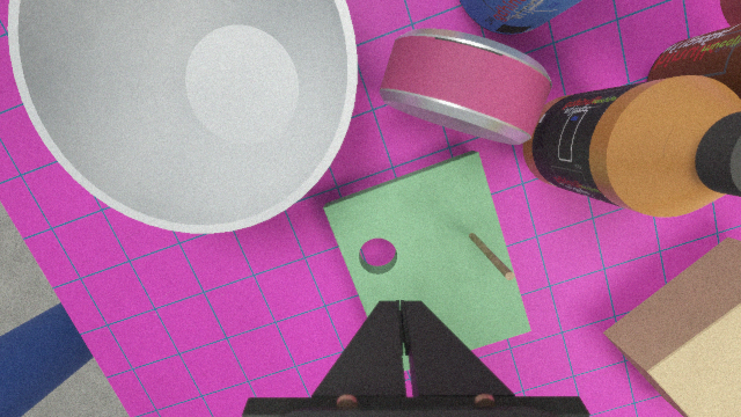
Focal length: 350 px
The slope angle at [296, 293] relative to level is 0°.
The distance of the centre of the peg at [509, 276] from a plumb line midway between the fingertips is 6cm.
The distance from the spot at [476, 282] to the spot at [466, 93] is 14cm.
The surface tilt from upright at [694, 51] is 1°.
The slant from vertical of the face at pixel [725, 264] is 0°.
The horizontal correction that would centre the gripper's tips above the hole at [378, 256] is 2cm.
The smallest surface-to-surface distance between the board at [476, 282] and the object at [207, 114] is 4cm.
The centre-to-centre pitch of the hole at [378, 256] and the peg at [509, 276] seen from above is 7cm.
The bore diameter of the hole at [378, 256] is 3cm.
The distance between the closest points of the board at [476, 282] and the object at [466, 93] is 1cm.
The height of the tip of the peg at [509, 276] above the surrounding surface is 7cm.
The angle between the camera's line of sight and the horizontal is 77°.
